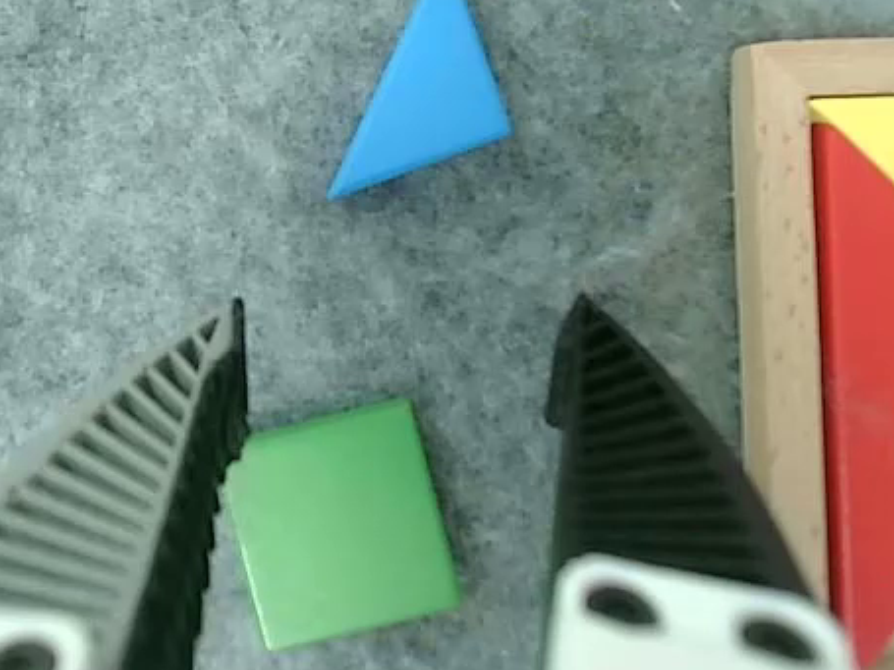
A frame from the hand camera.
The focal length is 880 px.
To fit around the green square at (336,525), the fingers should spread 3 centimeters.
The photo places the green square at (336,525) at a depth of 15 centimeters.
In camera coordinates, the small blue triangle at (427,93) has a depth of 15 centimeters.
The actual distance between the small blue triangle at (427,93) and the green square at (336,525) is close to 8 centimeters.
